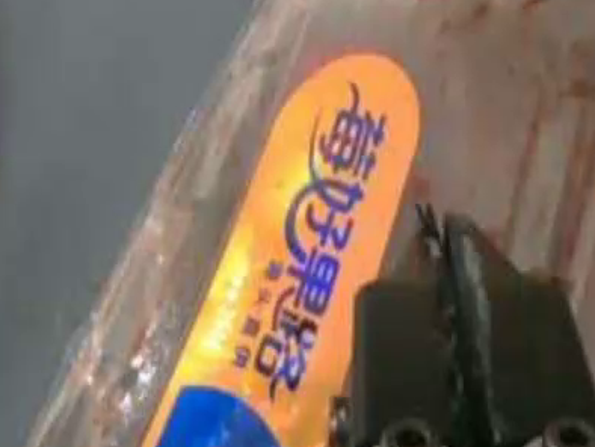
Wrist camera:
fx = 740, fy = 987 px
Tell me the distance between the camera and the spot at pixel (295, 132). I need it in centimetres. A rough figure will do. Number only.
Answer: 15
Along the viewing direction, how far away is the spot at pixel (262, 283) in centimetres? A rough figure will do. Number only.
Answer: 14
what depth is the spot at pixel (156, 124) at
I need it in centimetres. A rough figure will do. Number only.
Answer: 25
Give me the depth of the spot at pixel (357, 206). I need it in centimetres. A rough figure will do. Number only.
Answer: 14
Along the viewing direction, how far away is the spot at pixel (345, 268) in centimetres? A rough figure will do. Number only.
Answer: 14
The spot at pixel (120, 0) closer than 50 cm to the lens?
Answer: Yes
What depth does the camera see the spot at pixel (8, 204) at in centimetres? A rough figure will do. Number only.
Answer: 27
